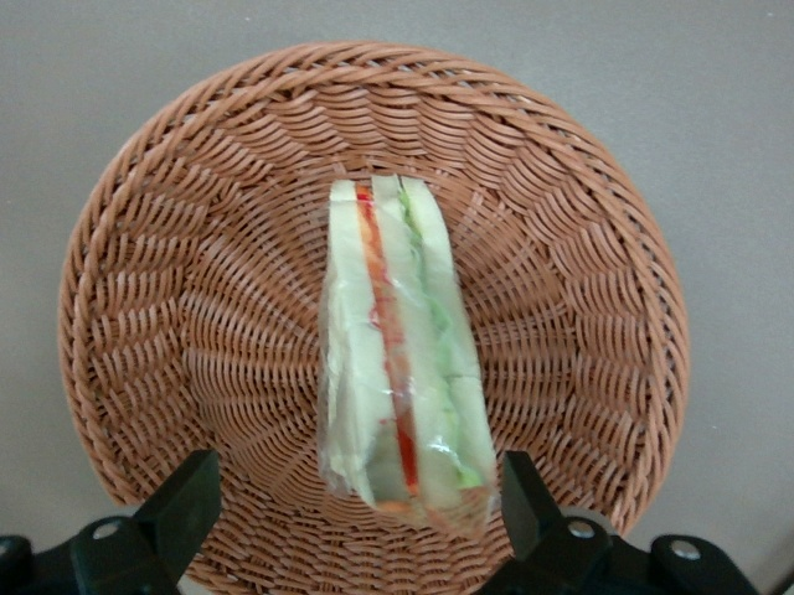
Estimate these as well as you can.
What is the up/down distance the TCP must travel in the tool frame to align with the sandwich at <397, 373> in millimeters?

up: 27

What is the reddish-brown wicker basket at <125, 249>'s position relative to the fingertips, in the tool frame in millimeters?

left: 119; up: 66; forward: 79

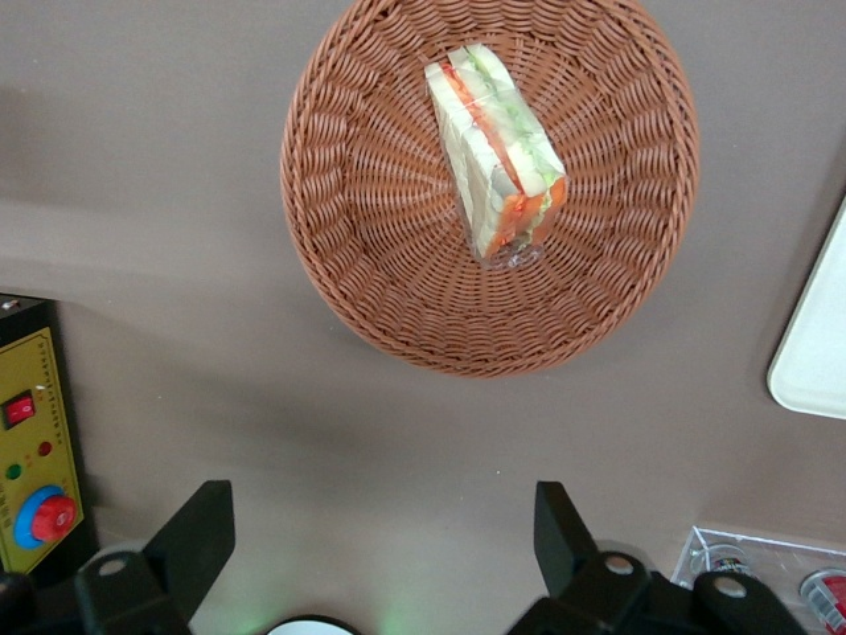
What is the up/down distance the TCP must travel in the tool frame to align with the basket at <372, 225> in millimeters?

up: 89

